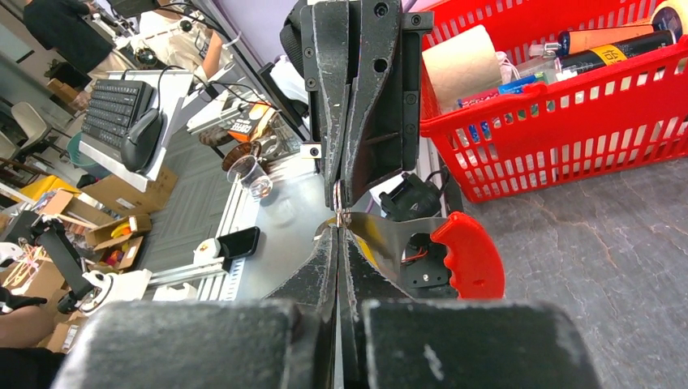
Relative to the gripper, the red curved grip at [471, 261] is on the right.
